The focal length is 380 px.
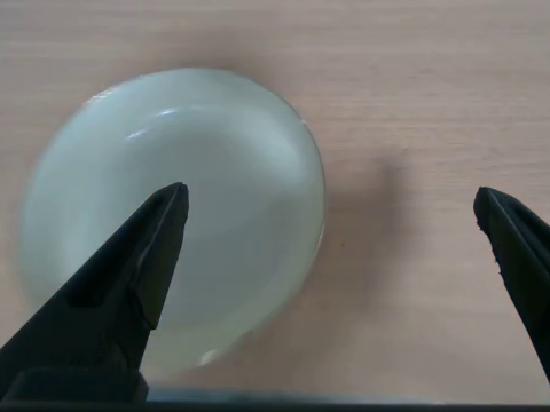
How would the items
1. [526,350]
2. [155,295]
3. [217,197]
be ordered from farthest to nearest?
[217,197] → [526,350] → [155,295]

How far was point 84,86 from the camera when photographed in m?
0.22

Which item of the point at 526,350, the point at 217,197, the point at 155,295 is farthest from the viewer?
the point at 217,197

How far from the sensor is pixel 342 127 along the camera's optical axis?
188mm

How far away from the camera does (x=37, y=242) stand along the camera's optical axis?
0.17 metres

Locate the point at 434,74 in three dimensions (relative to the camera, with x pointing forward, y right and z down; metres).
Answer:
(0.195, 0.087, -0.071)

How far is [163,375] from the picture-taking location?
15.6 centimetres

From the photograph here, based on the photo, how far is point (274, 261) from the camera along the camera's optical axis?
166 mm

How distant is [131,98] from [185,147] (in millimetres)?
33

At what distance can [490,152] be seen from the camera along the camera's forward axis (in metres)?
0.17

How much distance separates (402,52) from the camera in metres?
0.20

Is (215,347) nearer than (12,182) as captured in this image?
Yes

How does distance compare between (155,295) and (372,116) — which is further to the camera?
(372,116)

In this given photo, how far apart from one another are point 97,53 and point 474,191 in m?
0.22

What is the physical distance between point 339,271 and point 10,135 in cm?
19.0

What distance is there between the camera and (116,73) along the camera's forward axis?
8.71 inches

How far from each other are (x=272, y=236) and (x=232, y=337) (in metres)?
0.05

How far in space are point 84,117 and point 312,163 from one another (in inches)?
4.27

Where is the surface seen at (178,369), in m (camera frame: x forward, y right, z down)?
(0.147, -0.037, 0.063)

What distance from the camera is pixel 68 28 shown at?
0.790 ft

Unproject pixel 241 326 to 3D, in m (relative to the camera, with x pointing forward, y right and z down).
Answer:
(0.153, -0.013, 0.049)

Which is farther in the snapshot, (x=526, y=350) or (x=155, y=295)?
(x=526, y=350)

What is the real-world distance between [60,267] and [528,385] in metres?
0.20
